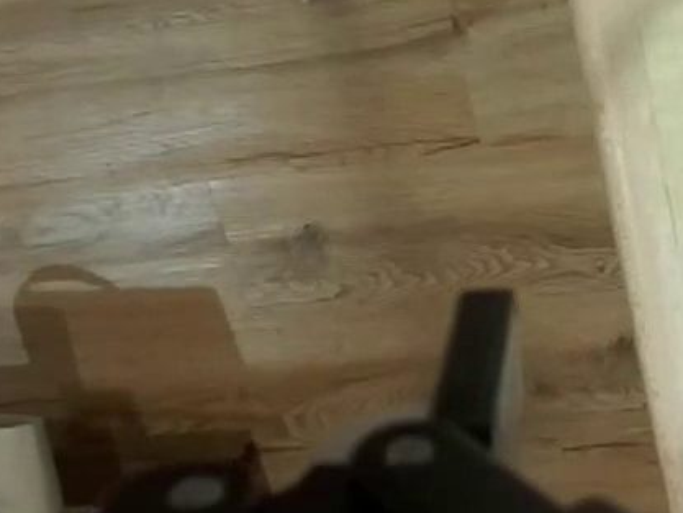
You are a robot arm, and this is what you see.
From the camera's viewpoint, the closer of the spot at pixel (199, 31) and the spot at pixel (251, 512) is the spot at pixel (251, 512).
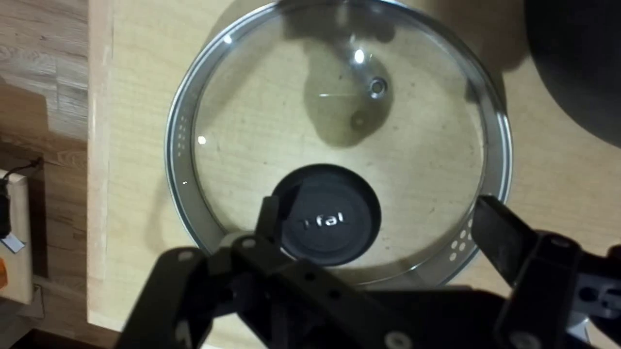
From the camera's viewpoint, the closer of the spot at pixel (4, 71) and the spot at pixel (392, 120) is the spot at pixel (392, 120).
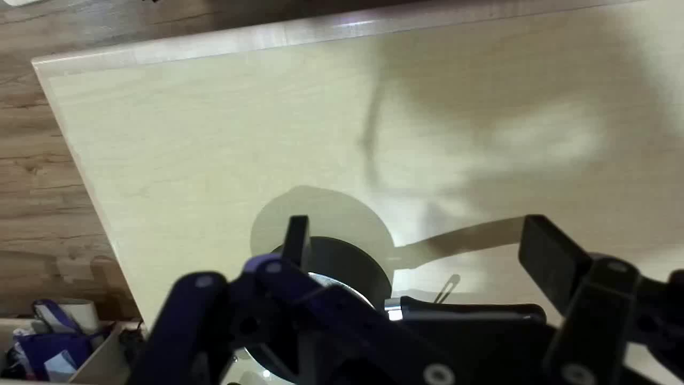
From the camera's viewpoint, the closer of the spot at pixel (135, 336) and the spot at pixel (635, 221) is the spot at pixel (635, 221).
